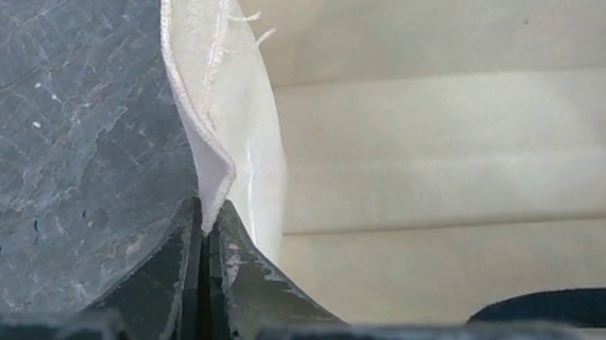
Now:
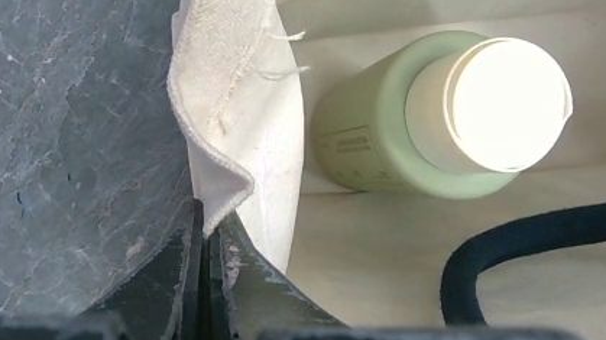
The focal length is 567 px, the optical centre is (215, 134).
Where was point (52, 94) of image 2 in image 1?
[84, 136]
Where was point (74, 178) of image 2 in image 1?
[88, 216]
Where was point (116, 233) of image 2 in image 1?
[116, 276]
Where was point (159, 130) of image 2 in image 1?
[174, 185]
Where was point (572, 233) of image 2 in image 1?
out of view
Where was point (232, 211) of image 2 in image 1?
moved
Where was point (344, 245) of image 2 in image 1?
hidden
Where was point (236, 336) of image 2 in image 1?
on the gripper
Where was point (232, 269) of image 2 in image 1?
on the gripper
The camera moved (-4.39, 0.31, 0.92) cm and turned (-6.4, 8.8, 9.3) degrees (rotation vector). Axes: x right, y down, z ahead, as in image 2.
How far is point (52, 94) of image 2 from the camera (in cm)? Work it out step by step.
Same point in image 1: (84, 136)
Lens distortion: small
With the camera's turn undone = (84, 136) rotated by (6.4, -8.8, -9.3) degrees = (-15, 101)
Disparity in x = -15 - 52 = -67 px
Pixels from centre = -15 - 215 = -230 px
Depth = (focal length * move right - pixels from centre * move ahead) / disparity = (567 * (-4.39) - (-230) * 0.92) / (-67) = (-2489.13 - (-211.6)) / (-67) = -2277.53 / (-67) = 34.0 cm
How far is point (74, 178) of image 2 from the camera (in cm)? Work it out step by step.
Same point in image 1: (88, 216)
Lens distortion: small
With the camera's turn undone = (88, 216) rotated by (6.4, -8.8, -9.3) degrees = (6, 182)
Disparity in x = 6 - 74 = -68 px
Pixels from centre = 6 - 215 = -209 px
Depth = (focal length * move right - pixels from centre * move ahead) / disparity = (567 * (-4.39) - (-209) * 0.92) / (-68) = (-2489.13 - (-192.28)) / (-68) = -2296.85 / (-68) = 33.8 cm
